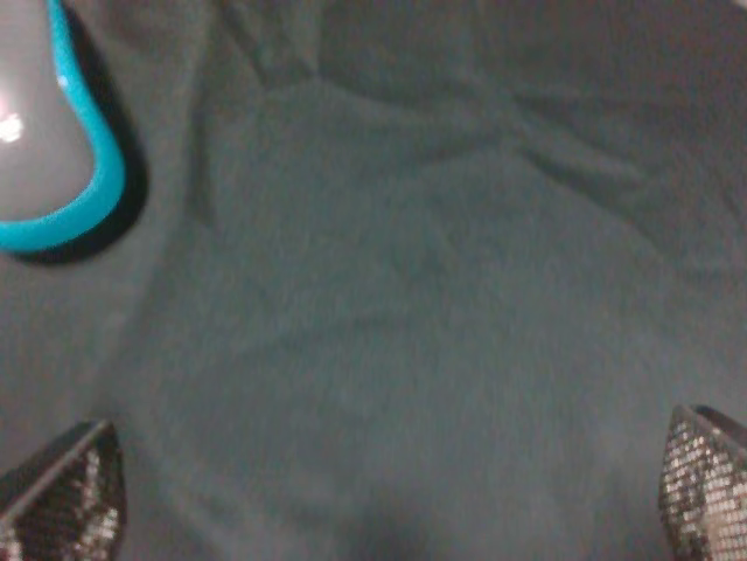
Q1. Teleop check — nudging the hand 8 inches forward, would it still be short of the mouse?
A) No
B) Yes
A1. A) No

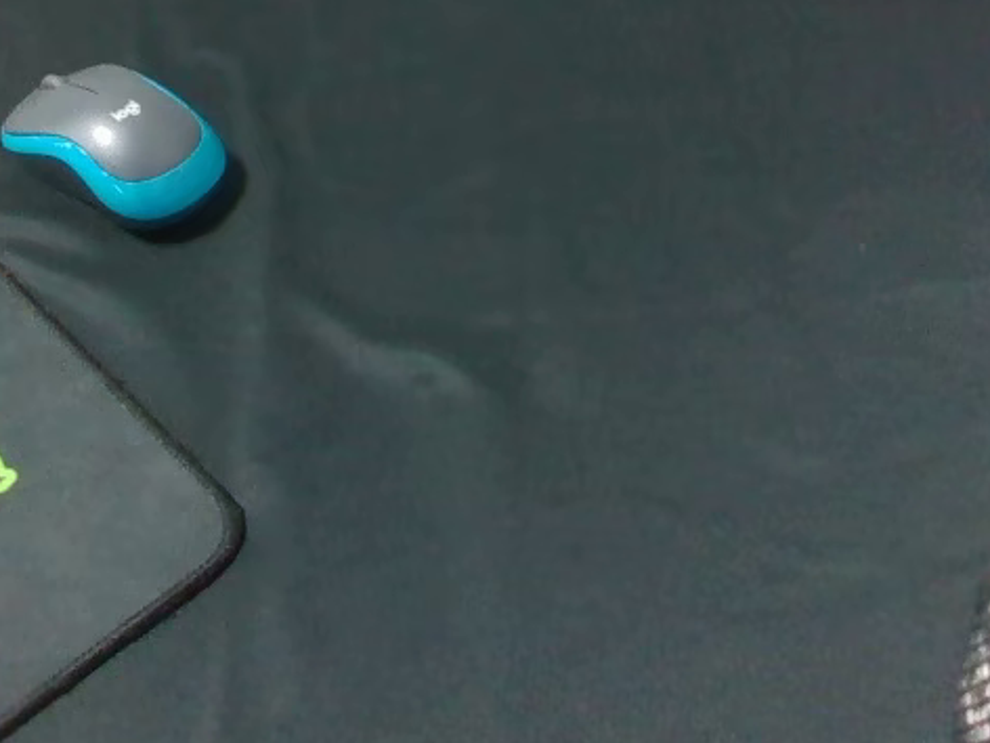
Q2. Teleop check — nudging the hand 30 inches forward, would it still be short of the mouse?
A) Yes
B) No
A2. B) No

